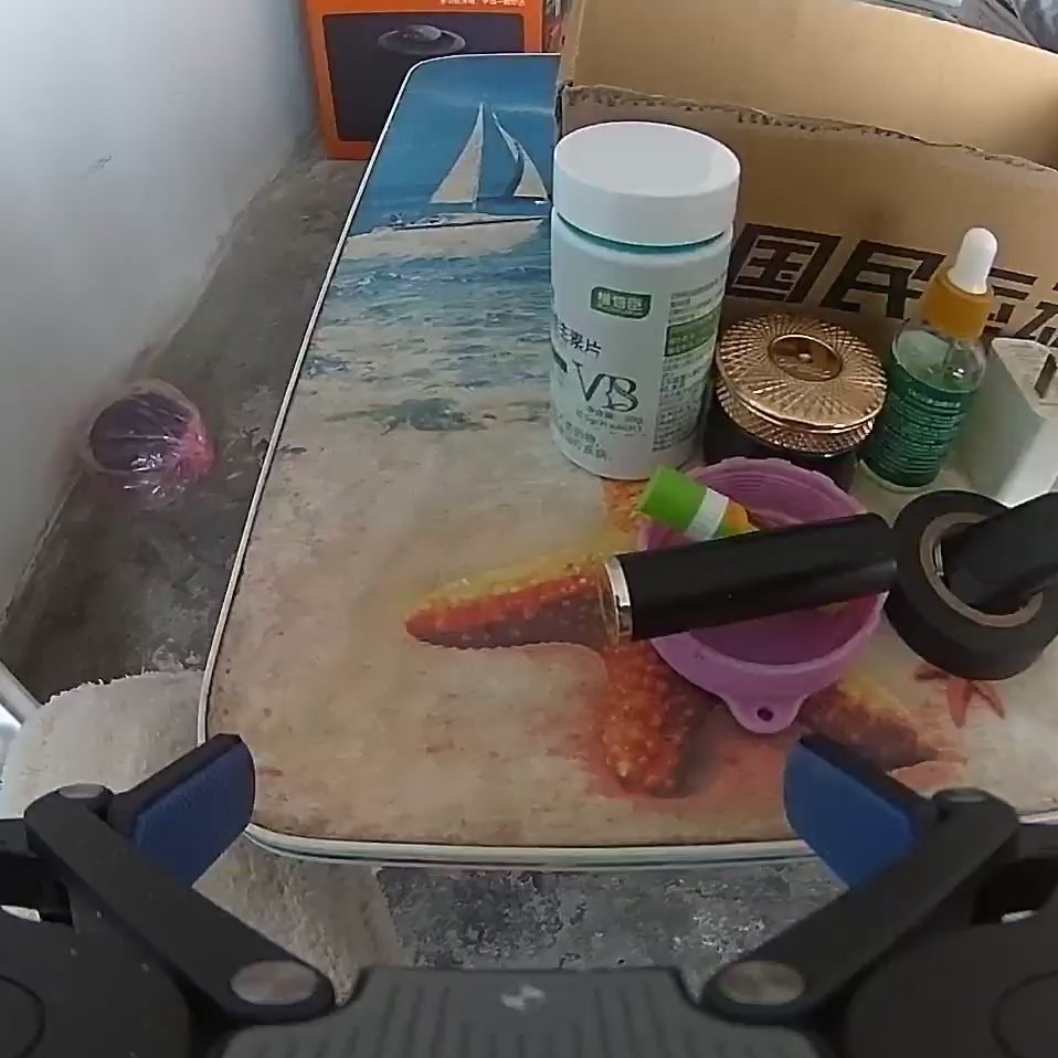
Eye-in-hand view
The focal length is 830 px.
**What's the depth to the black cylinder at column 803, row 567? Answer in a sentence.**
The range from the camera to the black cylinder at column 803, row 567 is 0.195 m.

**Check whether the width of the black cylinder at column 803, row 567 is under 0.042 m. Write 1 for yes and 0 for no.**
1

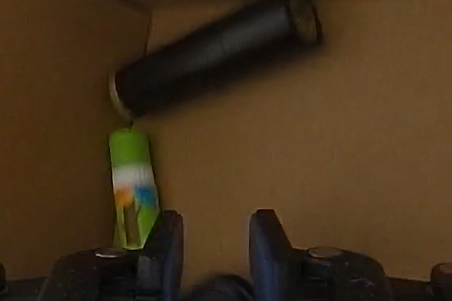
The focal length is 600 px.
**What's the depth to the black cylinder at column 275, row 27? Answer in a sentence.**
The range from the camera to the black cylinder at column 275, row 27 is 0.192 m.

